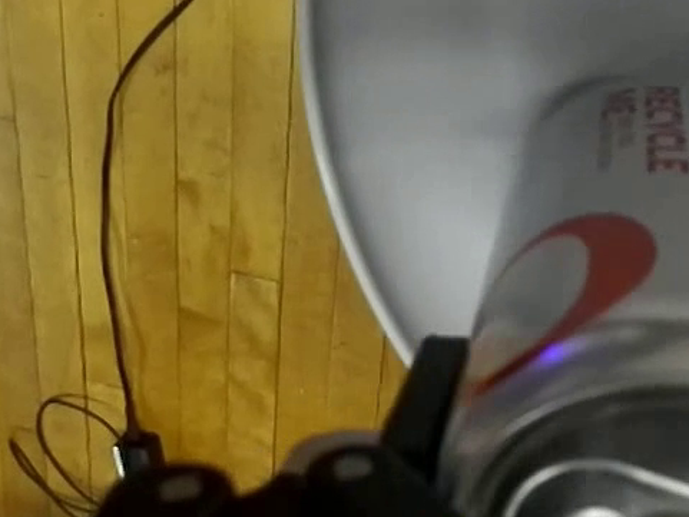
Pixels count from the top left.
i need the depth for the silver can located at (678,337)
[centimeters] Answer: 12.3
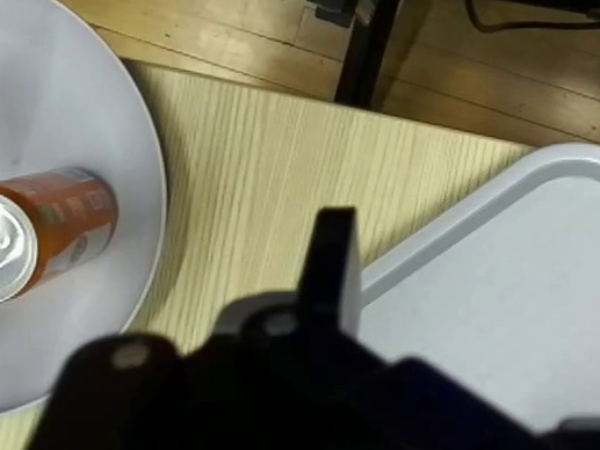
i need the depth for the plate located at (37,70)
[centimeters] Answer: 50.5
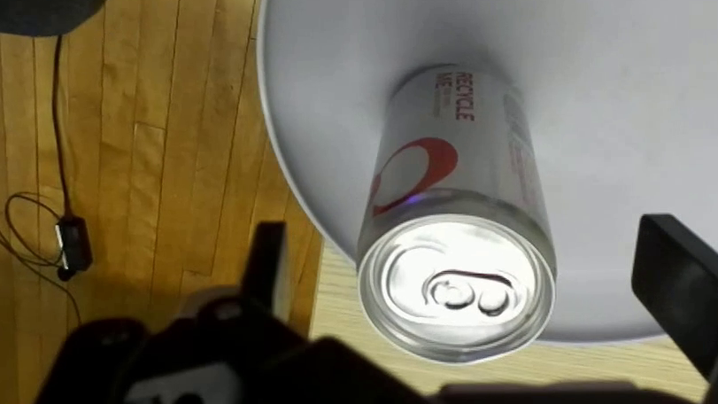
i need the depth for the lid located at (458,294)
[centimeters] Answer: 18.3
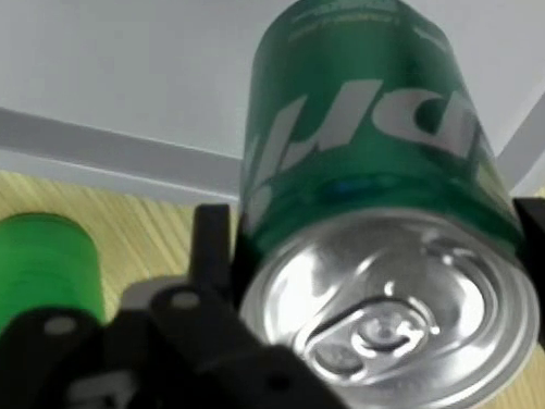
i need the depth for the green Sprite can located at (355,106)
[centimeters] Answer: 16.3
